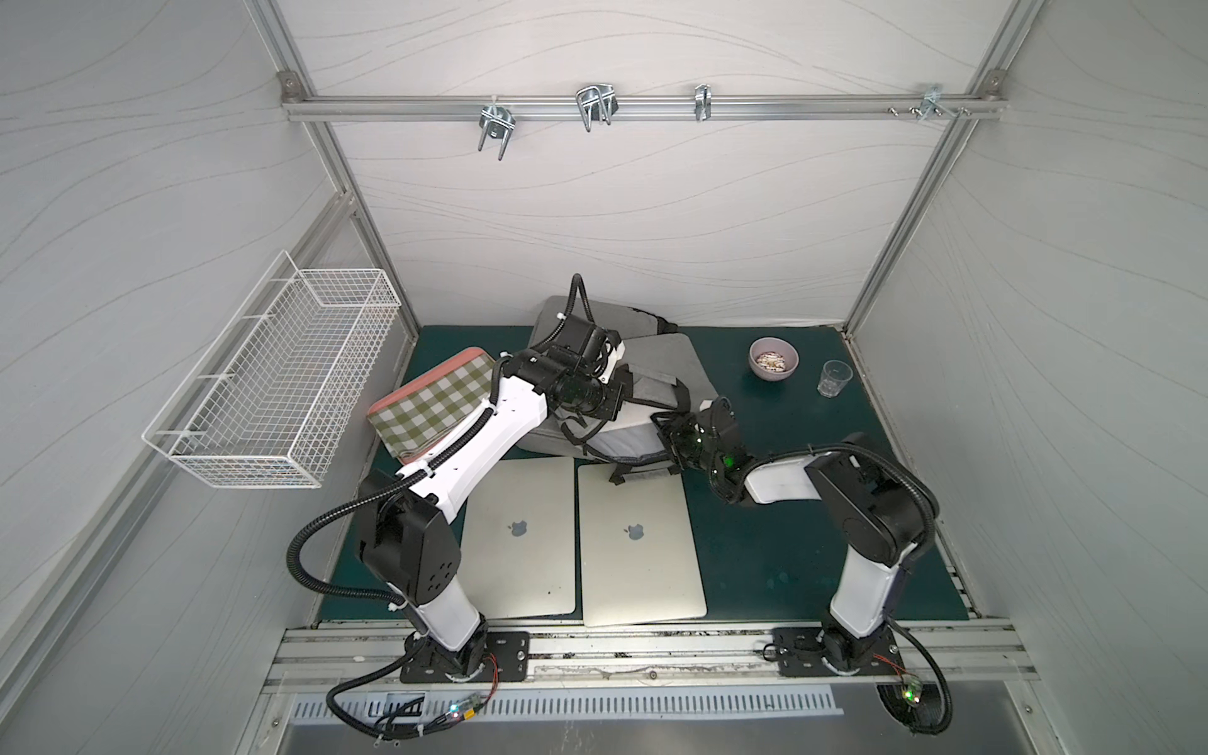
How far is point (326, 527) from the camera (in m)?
0.41
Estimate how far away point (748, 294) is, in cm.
119.9
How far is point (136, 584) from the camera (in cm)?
53.8
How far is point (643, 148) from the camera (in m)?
0.90
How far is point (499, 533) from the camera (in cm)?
88.9
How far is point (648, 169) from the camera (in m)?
0.93
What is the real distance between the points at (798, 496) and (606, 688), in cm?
44.0
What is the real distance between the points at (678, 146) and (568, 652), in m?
0.93
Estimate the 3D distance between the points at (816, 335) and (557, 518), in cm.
84.5
